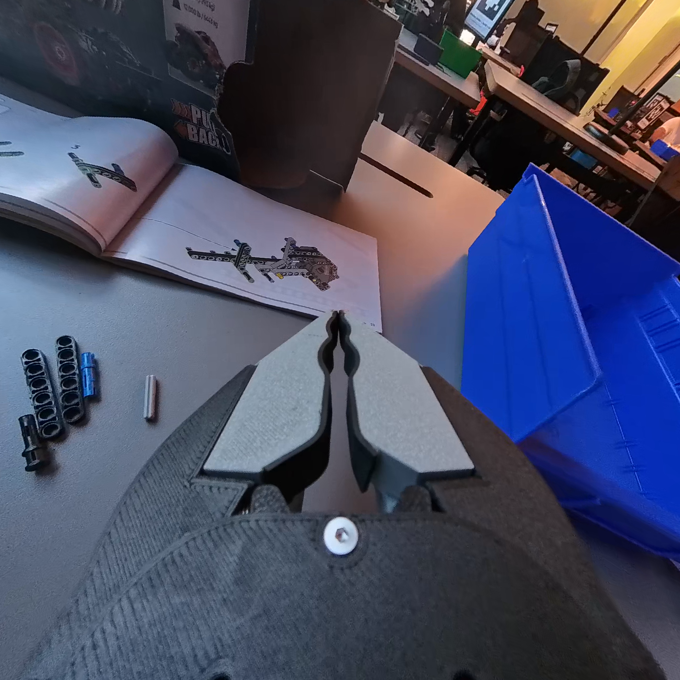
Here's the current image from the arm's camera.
<question>Would the surface at [97, 243] be farther from the viewpoint than the grey axle at [150, 396]? True or false?</question>
<answer>True.</answer>
<question>Depth estimate for the surface at [208, 390], please. Round it.</question>
<answer>16 centimetres.</answer>
<question>depth of the table at [202, 349]
Round it.</question>
<answer>17 centimetres.</answer>
<question>Please report the distance between the lens and the surface at [471, 430]. Round it.</question>
<answer>7 centimetres.</answer>
<question>Estimate the distance between the camera and the blue pin at [89, 373]. Round it.</question>
<answer>14 centimetres.</answer>
<question>Determine the distance from the table at [202, 349] to the blue pin at [89, 373]. Round it.</question>
<answer>5 centimetres.</answer>
<question>Out of the surface at [286, 90] and the surface at [401, 103], which is closer in?</question>
<answer>The surface at [286, 90].</answer>
